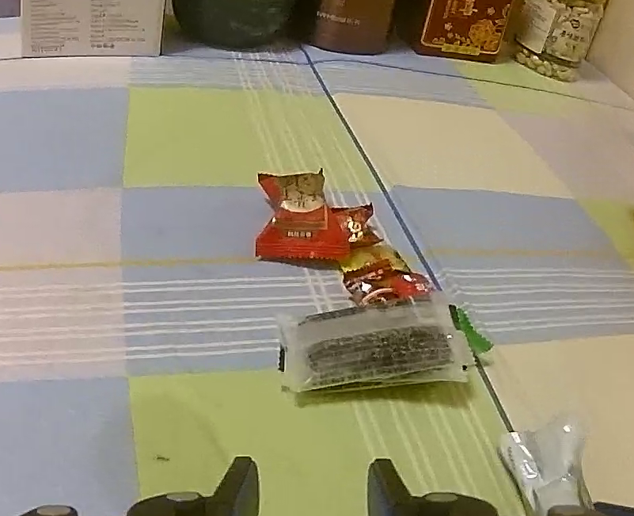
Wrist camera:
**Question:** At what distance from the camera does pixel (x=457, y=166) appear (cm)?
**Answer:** 45.4

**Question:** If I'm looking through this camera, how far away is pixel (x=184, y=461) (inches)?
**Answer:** 8.9

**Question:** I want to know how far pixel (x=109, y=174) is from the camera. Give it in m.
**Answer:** 0.363

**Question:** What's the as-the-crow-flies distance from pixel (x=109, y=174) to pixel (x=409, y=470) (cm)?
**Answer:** 25.6

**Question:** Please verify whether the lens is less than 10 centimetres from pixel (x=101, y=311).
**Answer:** no

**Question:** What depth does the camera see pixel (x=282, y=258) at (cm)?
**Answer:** 33.2

